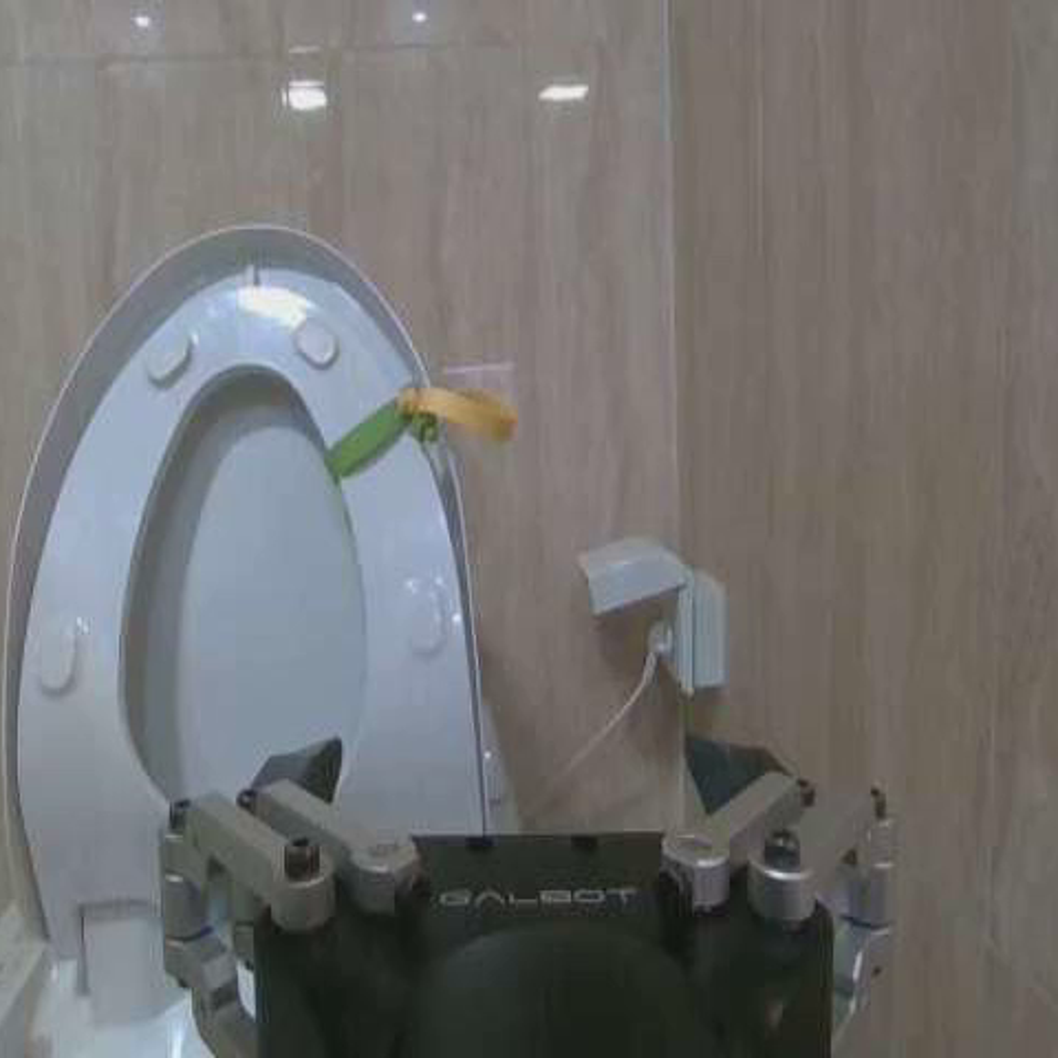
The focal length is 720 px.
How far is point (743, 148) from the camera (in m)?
0.70
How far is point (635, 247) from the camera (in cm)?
91.5
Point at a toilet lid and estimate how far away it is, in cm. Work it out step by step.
Pixel: (225, 607)
Endpoints: (9, 605), (465, 563)
Apparent size = sqrt((465 - 9)^2 + (605 - 563)^2) = 458 px
Physical size ≈ 36.7 cm
Distance = focal length * physical size / apparent size = 720 * 36.7 / 458 = 57.7 cm
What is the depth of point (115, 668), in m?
0.56
